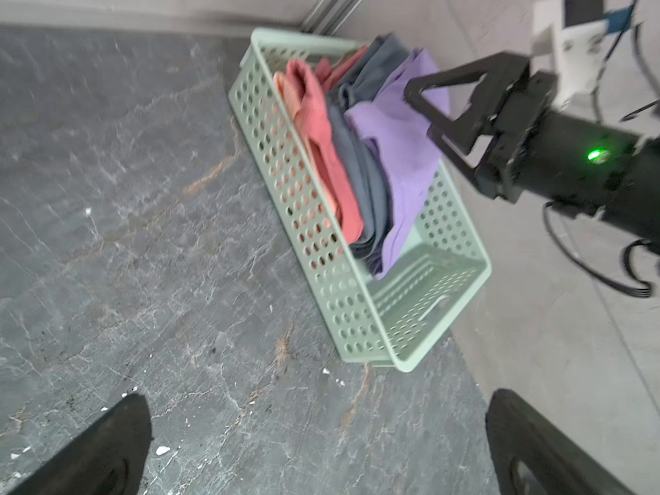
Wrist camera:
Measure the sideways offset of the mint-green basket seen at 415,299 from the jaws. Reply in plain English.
132 millimeters right.
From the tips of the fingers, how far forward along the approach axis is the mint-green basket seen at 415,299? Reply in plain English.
309 millimeters in the pointing direction.
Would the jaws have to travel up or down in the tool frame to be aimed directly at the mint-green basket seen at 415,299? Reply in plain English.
The gripper should go down.
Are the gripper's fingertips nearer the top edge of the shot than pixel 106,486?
Yes.
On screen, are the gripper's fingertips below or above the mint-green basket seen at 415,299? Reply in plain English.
In the picture, the gripper's fingertips are below the mint-green basket seen at 415,299.
